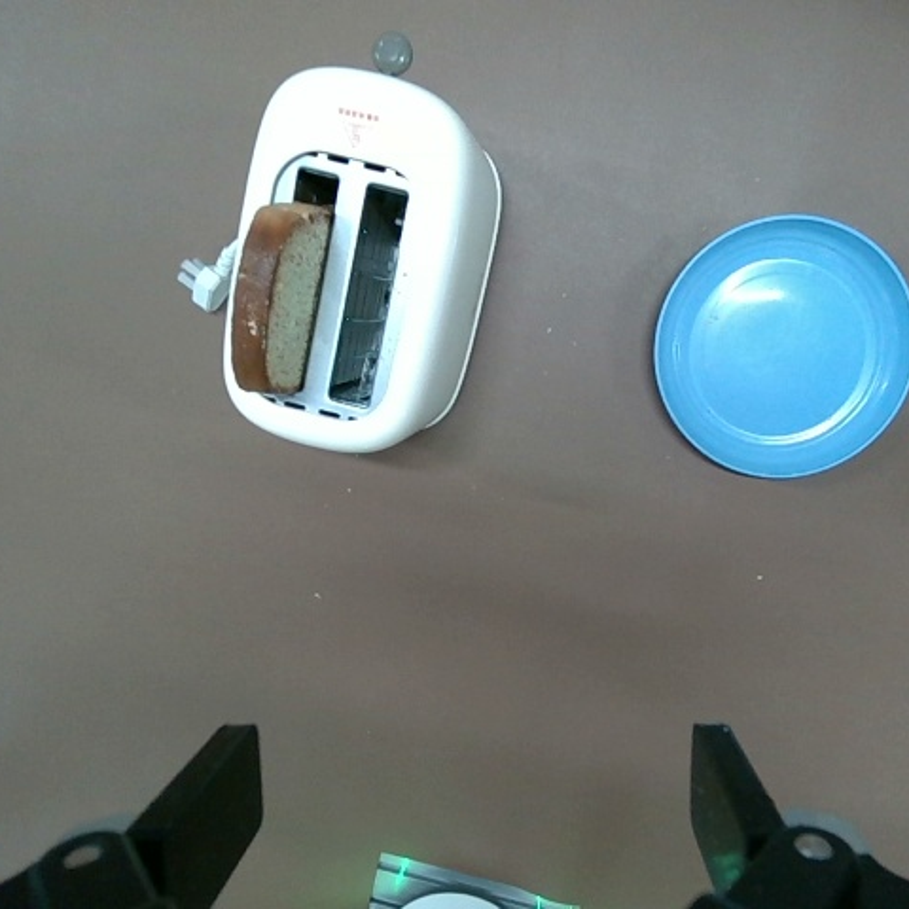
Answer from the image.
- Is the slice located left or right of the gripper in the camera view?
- Left
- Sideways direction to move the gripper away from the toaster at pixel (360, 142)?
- Right
